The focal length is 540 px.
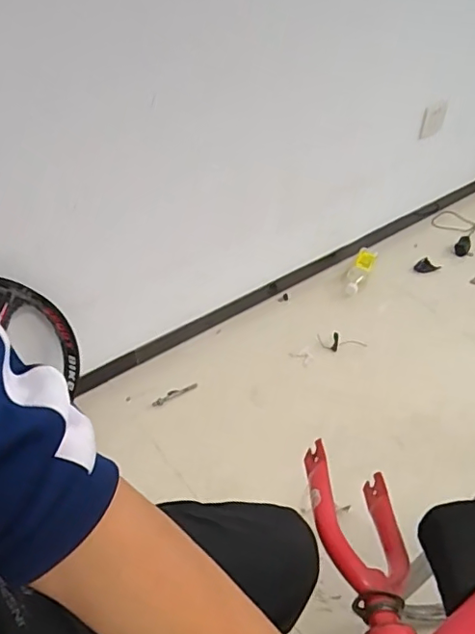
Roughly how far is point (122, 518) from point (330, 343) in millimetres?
1071

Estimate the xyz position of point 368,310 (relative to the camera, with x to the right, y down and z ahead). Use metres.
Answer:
(0.347, -0.016, 1.442)

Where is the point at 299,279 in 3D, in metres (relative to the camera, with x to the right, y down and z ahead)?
(0.167, -0.100, 1.481)

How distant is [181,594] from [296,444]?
88.4 centimetres

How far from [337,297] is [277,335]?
0.231 m

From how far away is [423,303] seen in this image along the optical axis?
146.3 centimetres

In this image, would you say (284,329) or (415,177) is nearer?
(284,329)

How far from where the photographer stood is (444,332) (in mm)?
1347

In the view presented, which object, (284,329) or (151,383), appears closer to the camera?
(151,383)

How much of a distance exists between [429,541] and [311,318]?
896 mm

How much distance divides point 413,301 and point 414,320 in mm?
82

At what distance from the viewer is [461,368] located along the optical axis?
1.228 meters

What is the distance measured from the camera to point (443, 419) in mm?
1124

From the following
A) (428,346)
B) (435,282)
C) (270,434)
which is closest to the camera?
(270,434)

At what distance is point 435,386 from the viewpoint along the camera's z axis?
1197mm

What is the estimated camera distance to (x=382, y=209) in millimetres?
1591

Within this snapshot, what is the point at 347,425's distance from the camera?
1167 millimetres

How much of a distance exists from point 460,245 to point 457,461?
0.768 meters

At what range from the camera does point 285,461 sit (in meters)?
1.131

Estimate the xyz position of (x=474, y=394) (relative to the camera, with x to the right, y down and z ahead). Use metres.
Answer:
(0.507, 0.166, 1.154)

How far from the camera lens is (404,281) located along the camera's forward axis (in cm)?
151.9

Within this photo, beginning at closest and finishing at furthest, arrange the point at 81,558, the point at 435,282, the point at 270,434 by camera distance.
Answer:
the point at 81,558, the point at 270,434, the point at 435,282

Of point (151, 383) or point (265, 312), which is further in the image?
point (265, 312)
